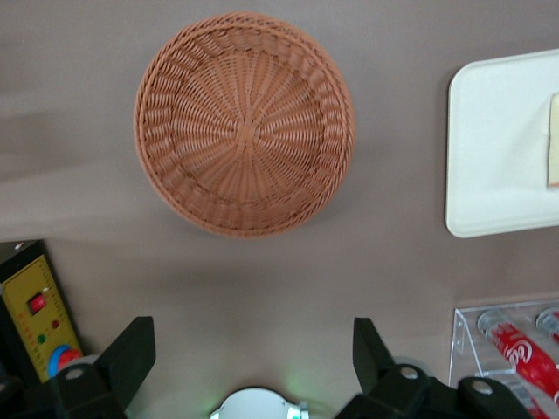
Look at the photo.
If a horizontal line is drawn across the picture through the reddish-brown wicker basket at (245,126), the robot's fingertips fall below it.
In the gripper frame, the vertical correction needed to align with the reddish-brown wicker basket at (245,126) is 0.123 m up.
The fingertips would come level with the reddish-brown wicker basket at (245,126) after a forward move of 0.347 m.
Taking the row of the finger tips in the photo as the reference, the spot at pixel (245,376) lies below it.
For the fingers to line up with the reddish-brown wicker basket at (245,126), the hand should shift 0.037 m to the left.
